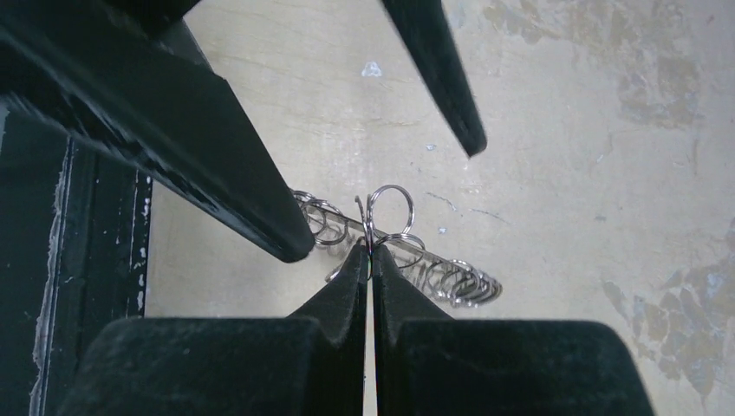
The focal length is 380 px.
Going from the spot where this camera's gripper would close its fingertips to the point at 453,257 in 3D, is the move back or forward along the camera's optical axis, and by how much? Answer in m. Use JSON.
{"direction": "forward", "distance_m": 0.152}

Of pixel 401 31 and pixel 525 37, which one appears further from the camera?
pixel 525 37

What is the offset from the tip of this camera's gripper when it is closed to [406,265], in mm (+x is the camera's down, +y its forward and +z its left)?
(25, 144, -27)

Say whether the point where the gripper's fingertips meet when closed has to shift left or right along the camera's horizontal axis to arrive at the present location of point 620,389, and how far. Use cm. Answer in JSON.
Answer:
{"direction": "right", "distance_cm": 2.1}

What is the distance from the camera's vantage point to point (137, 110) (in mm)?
70

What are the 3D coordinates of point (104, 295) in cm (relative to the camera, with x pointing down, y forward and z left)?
(6.0, 27.5, 20.0)

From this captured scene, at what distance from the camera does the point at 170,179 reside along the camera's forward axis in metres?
0.082

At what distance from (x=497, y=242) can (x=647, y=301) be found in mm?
134

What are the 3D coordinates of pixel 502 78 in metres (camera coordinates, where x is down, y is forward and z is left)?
(-0.121, 0.334, -0.114)

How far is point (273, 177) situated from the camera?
99 millimetres

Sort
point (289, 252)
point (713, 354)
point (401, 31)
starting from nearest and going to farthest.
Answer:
1. point (401, 31)
2. point (289, 252)
3. point (713, 354)

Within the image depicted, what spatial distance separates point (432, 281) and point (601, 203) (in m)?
0.163

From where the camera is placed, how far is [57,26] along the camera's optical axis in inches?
2.46

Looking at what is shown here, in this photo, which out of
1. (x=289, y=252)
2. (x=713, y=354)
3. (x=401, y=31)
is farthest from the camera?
(x=713, y=354)

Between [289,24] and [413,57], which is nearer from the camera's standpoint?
[413,57]

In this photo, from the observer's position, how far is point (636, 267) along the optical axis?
311 millimetres

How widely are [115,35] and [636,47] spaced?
42.4 centimetres

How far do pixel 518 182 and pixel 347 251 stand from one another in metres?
0.155

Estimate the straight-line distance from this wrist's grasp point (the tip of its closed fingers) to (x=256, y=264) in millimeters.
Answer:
169

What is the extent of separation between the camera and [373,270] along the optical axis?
0.116 meters

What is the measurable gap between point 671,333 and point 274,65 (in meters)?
0.398

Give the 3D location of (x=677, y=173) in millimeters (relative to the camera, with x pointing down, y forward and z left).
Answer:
(-36, 329, -268)

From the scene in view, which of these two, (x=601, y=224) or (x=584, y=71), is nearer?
(x=601, y=224)

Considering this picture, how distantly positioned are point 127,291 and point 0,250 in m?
0.094

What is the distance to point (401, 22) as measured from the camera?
0.063 metres

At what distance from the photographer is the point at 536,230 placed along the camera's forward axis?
0.311m

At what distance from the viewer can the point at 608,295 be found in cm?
30.5
